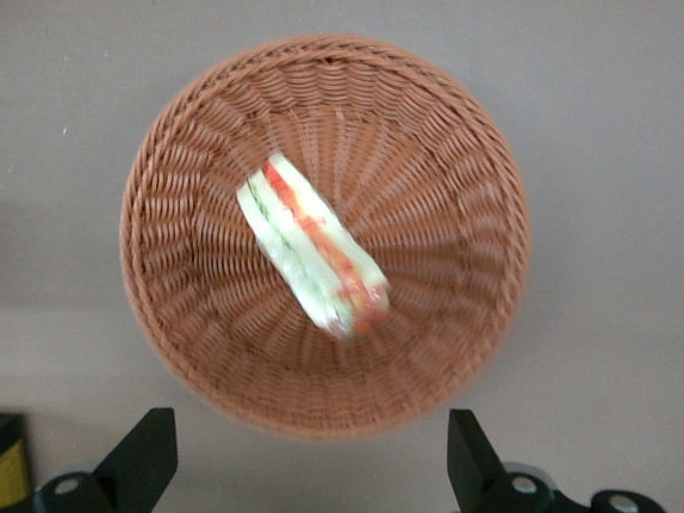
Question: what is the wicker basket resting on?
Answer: The basket is sitting on a plain grey surface.

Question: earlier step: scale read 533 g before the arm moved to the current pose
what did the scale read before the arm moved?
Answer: The scale read 533 g.

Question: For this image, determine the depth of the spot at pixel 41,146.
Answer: Approx. 378 millimetres

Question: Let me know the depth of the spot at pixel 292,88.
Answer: Approx. 338 millimetres

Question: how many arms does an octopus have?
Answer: eight arms

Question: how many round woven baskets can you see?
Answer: just one

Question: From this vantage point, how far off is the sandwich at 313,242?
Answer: Approx. 287 millimetres

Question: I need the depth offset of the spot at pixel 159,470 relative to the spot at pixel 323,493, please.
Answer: Approx. -296 millimetres

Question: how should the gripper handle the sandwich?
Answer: gently, light grip so it isn't squashed

